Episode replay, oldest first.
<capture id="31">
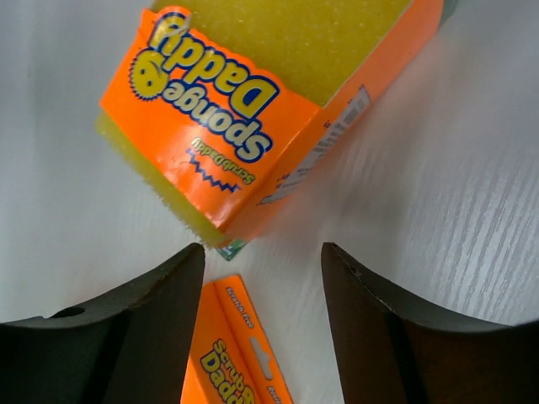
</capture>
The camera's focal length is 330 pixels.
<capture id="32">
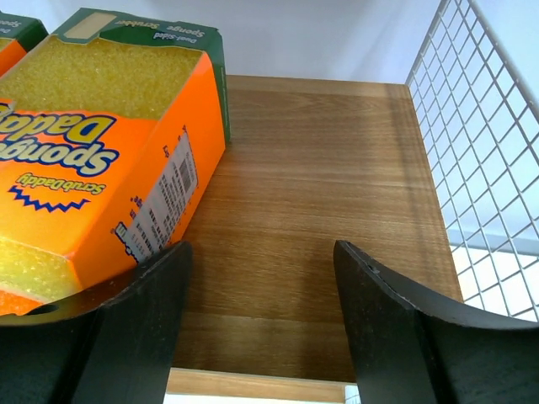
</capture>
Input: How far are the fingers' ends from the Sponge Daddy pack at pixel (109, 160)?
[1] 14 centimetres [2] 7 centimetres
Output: [2] 7 centimetres
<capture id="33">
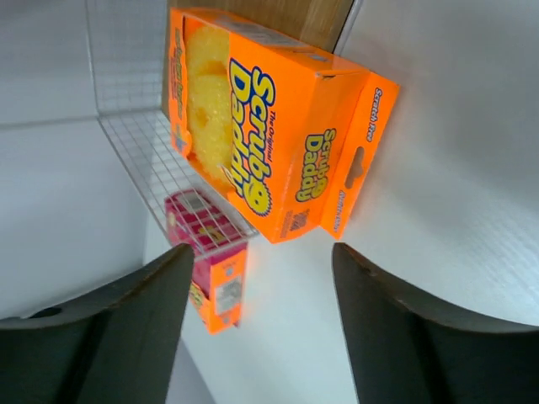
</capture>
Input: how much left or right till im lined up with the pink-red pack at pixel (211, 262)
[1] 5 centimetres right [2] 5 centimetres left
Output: [2] 5 centimetres left
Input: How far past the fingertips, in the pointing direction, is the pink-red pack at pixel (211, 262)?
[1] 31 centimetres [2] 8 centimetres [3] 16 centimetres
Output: [2] 8 centimetres
